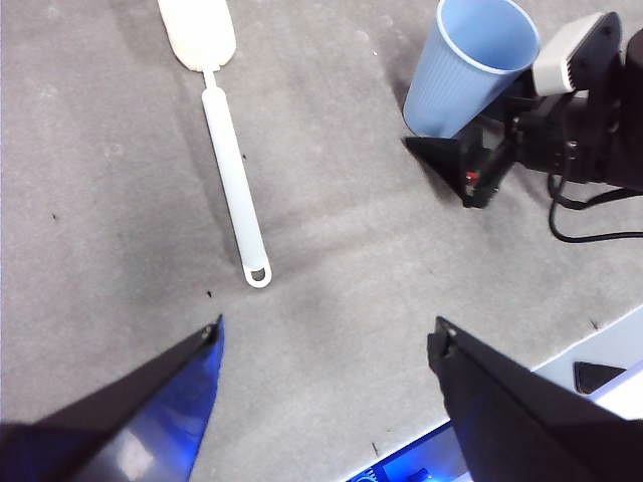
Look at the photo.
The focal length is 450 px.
**Question:** Would a gripper entering from the right border of the photo reach the cup sooner than one entering from the left border?
**Answer:** yes

**Question:** In standard image pixel coordinates, would the check x(the cup) < x(the handle) pass?
**Answer:** no

**Question:** Would a line sliding down from the top of the photo reach the handle before the cup?
**Answer:** no

